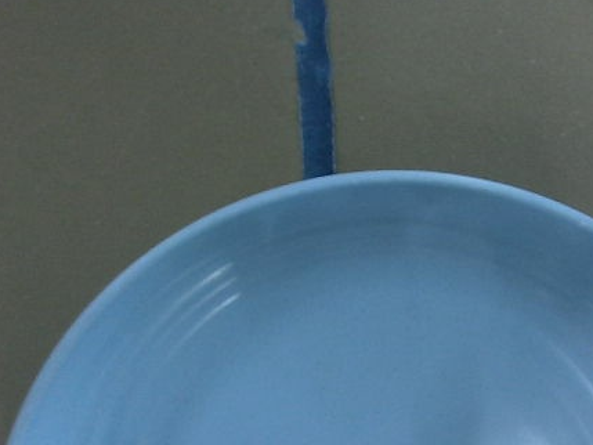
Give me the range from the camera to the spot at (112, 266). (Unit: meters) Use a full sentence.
In this image, the depth of the spot at (112, 266) is roughly 0.184 m.
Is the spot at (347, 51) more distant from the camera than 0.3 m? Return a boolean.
False
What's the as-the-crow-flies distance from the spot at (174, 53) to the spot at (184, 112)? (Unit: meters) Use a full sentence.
The vector from the spot at (174, 53) to the spot at (184, 112) has a length of 0.017 m.
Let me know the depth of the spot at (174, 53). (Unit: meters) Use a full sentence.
The range from the camera to the spot at (174, 53) is 0.182 m.
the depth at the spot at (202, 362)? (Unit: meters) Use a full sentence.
From the lens, the spot at (202, 362) is about 0.175 m away.
